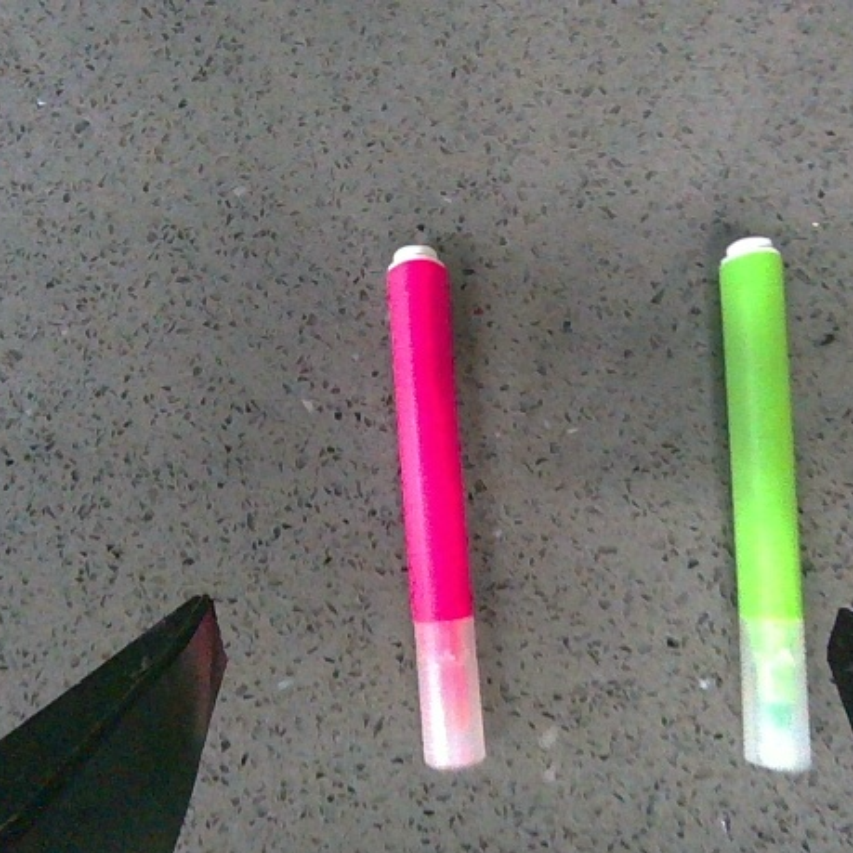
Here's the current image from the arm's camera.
how far ahead along the gripper direction is the green marker @ (757, 398)
8.5 centimeters
Does the hand's line of travel pass the pink pen @ (419, 279) at a distance of 5 centimeters or less?
yes
Project the fingertip-to-pink pen @ (419, 279) vector onto the approach axis: how long is it?
10.6 centimeters
Would the gripper have to move left or right to meet the green marker @ (757, 398)?
right
